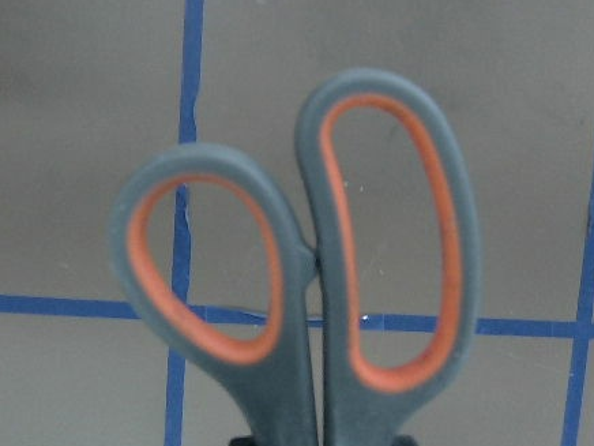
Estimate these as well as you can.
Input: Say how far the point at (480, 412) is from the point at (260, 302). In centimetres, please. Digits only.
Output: 15.6
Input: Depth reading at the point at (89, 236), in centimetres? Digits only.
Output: 36.3
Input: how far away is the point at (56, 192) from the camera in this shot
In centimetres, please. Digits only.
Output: 36.0
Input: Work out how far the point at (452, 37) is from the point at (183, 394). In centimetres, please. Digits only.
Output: 26.4
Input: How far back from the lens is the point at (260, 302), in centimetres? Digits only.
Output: 36.7
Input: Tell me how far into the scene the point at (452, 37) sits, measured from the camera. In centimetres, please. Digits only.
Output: 37.9
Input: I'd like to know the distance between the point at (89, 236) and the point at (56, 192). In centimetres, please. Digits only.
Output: 3.1
